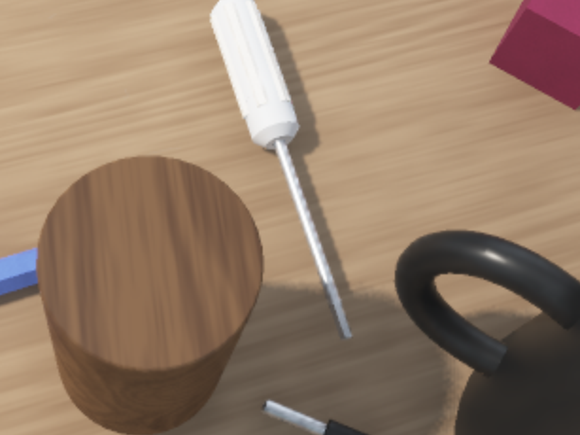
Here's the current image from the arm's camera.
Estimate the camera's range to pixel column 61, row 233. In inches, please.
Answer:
7.4 in
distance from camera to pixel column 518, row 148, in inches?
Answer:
12.0 in
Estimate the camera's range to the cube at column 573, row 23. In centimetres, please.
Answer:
28.7 cm
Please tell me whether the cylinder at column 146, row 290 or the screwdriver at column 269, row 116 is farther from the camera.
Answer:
the screwdriver
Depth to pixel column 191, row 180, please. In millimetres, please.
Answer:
197 mm
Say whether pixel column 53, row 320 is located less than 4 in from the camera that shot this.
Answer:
no
